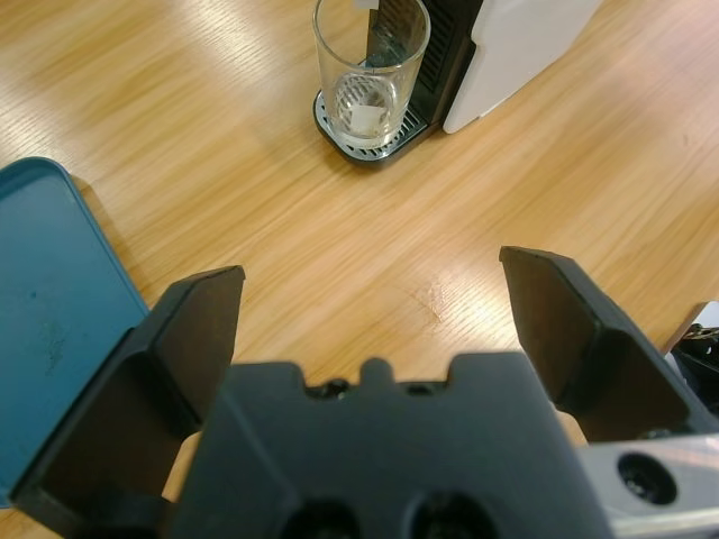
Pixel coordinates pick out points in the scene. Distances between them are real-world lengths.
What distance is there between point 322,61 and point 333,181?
0.10 meters

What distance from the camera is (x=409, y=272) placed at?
11.34 inches

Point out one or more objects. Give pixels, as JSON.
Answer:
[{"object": "glass", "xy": [370, 70]}]

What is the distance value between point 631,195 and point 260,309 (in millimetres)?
365

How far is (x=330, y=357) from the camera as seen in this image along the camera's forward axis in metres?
0.27

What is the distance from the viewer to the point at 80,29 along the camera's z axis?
0.30 meters

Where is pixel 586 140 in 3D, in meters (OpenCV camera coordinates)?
(0.218, -0.149, 0.329)

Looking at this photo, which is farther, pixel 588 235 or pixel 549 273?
pixel 588 235

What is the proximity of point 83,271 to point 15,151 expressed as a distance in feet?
0.43

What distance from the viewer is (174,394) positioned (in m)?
0.08

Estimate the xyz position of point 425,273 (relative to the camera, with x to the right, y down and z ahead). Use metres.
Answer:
(0.051, -0.015, 0.289)

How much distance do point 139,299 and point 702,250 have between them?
0.51 meters

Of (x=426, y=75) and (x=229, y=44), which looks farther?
(x=229, y=44)

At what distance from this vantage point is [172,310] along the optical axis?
0.08 metres

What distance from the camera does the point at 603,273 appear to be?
0.999 feet

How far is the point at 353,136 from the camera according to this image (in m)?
0.27

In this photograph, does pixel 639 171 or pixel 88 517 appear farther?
pixel 639 171

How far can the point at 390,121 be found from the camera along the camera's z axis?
0.835ft
